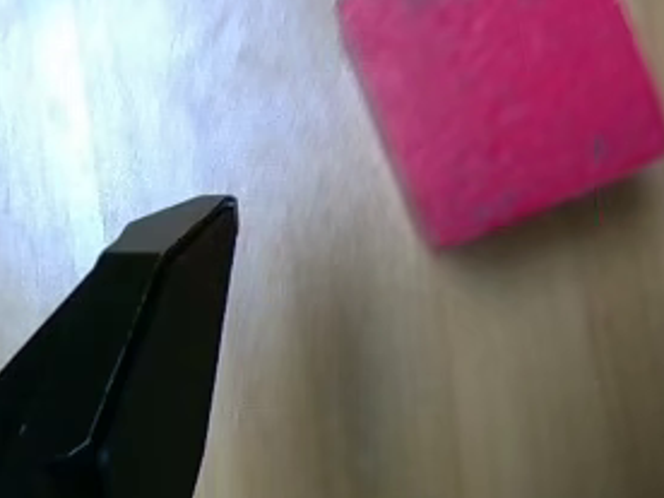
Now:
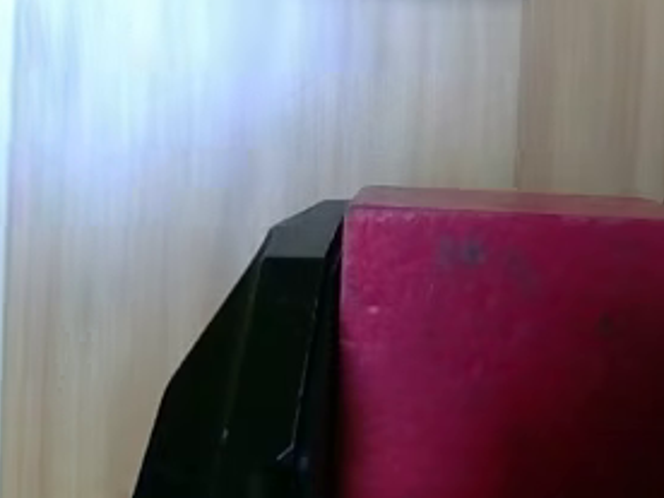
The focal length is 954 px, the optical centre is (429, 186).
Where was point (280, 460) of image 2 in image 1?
on the gripper
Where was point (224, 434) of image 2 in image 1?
on the gripper
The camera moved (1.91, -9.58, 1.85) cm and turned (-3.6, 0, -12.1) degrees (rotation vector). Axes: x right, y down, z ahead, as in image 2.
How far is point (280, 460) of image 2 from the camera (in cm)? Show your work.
Same point in image 1: it moves with the camera, so can't triangulate
Depth ≈ 7.9 cm
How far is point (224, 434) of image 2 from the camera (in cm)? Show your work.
Same point in image 1: it moves with the camera, so can't triangulate
Depth ≈ 8.1 cm
